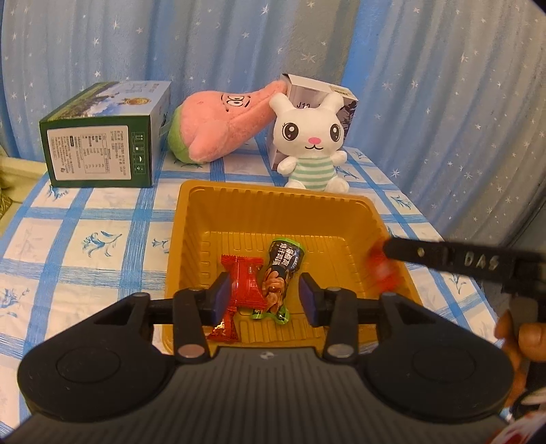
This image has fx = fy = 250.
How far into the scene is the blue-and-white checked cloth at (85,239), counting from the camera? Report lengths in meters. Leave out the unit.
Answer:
0.284
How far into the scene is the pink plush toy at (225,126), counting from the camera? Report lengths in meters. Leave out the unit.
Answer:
0.421
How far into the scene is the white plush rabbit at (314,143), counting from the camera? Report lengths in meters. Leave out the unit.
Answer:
0.393
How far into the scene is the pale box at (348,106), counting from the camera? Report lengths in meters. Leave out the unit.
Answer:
0.433
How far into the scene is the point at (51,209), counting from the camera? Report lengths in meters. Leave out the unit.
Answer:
0.301
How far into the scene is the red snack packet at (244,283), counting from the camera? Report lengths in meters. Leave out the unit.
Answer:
0.265
